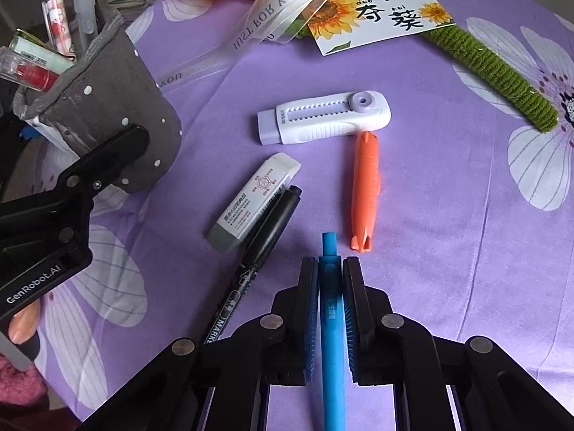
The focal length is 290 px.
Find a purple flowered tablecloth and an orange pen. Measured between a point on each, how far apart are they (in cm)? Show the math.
Purple flowered tablecloth: pixel (473, 222), depth ≈ 15.4 cm
Orange pen: pixel (365, 194), depth ≈ 15.0 cm
Offset across the image ≈ 6.7 cm
Depth offset = 15.4 - 15.0 = 0.4 cm
Straight-line distance = √(offset across the image² + depth offset²) = √(6.7² + 0.4²) = 6.7 cm
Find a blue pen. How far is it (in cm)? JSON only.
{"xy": [334, 387], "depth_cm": 11.0}
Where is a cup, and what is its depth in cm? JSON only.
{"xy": [111, 114], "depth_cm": 10.5}
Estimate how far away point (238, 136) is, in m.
0.175
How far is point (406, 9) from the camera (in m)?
0.187
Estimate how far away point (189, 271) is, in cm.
14.3
